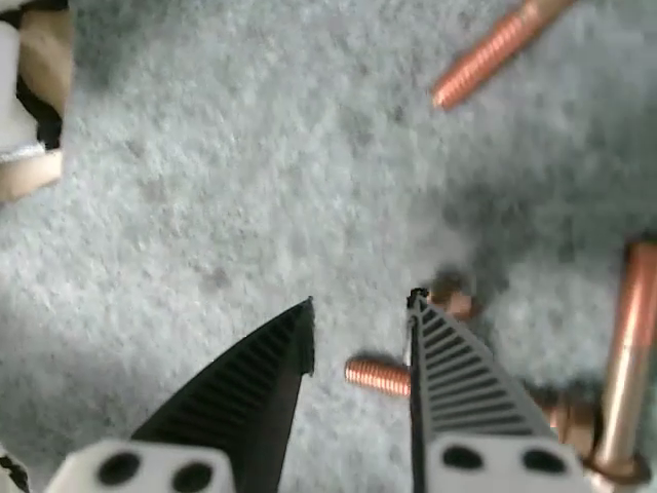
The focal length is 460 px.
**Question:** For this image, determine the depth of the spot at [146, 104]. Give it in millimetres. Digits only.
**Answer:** 156

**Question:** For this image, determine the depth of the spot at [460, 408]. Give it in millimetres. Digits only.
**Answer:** 86

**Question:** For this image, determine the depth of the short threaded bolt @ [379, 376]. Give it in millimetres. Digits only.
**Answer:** 151

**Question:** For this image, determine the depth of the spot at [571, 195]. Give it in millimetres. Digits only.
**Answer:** 120

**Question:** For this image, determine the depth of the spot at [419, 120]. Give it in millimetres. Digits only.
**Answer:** 127

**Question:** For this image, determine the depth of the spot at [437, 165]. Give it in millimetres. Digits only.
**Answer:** 129

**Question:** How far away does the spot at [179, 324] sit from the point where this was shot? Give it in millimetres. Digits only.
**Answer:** 180

